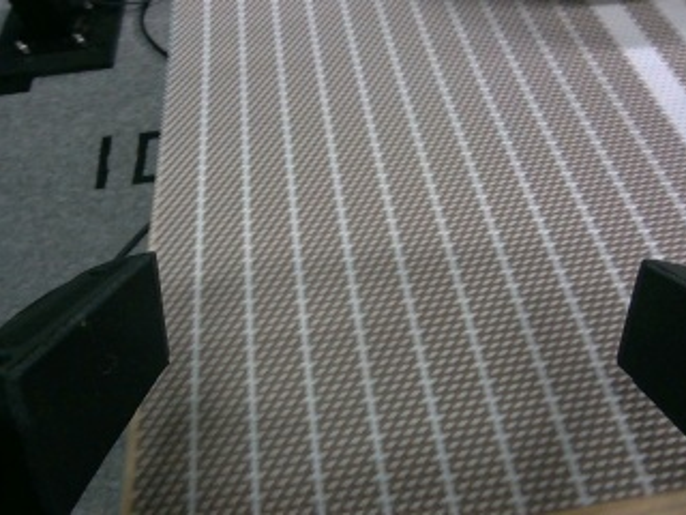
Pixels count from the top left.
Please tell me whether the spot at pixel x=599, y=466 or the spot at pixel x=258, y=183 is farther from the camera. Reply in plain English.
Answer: The spot at pixel x=258, y=183, by depth.
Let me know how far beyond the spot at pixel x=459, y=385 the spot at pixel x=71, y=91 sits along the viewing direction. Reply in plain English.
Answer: Roughly 0.694 m.
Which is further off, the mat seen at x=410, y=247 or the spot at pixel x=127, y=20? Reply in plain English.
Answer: I think the spot at pixel x=127, y=20.
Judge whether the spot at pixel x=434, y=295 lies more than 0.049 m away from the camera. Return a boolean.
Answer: true
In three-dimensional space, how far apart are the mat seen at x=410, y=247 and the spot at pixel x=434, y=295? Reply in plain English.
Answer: 0.015 m
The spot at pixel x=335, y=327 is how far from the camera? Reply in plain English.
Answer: Estimated at 0.111 m.
